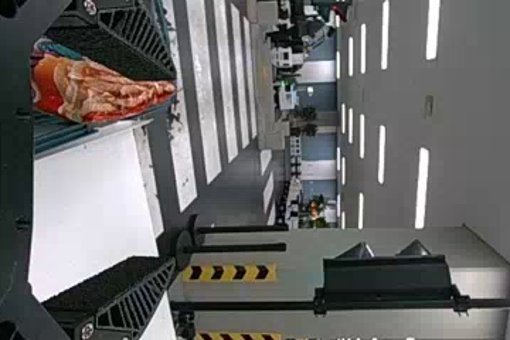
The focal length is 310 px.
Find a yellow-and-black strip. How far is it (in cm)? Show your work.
Location: (231, 272)
Edges: (183, 274), (275, 274)
Apparent span = 275 - 183 = 92 px
Actual span ≈ 77.6 cm
Depth = focal length · actual span / apparent span = 310 · 77.6 / 92 = 261.5 cm
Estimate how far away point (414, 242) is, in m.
1.99
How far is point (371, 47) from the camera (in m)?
7.29
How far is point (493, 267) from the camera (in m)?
2.43
